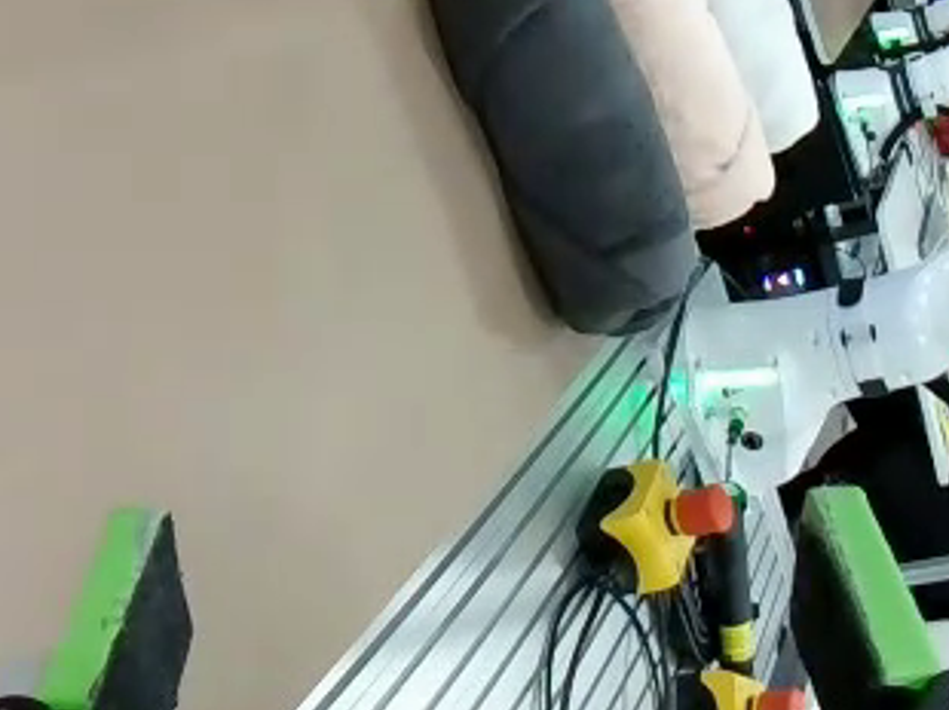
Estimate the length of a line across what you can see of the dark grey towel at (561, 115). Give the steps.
Physical span: about 7.7 cm
Edge pixels: (491, 145), (644, 81)
Span in pixels = sqrt((644 - 491)^2 + (145 - 81)^2) = 166 px
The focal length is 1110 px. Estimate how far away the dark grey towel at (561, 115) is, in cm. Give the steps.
Depth = focal length * physical span / span in pixels = 1110 * 7.7 / 166 = 51.5 cm
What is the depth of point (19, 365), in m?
0.274
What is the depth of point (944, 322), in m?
0.938
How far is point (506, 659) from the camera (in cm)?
68.6
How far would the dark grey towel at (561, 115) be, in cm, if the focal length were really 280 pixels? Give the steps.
Depth = focal length * physical span / span in pixels = 280 * 7.7 / 166 = 13.0 cm
